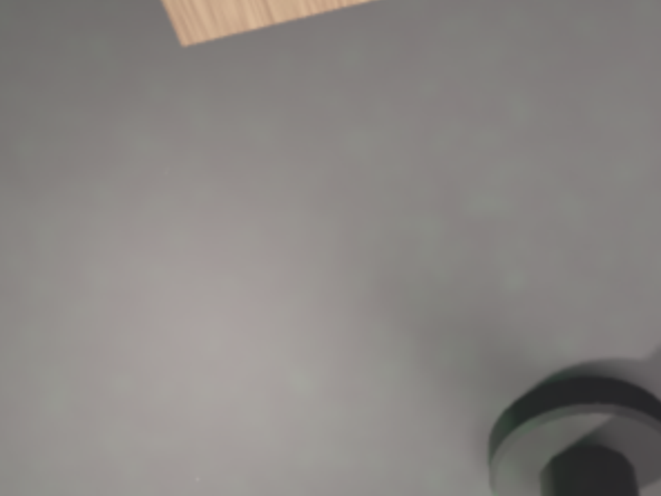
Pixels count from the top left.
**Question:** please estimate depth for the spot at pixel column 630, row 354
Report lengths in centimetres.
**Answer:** Roughly 44.8 cm.

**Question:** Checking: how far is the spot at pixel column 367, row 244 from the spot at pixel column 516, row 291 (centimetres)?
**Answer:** The distance is about 6.6 cm.

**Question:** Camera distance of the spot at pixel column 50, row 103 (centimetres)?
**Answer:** 40.2 cm from the camera.

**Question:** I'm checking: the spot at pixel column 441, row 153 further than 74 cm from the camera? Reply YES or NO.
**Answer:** NO

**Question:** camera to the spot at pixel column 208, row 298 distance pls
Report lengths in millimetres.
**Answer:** Close to 449 mm.

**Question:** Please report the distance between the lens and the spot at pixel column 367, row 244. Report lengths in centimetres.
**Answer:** 42.6 cm or so.

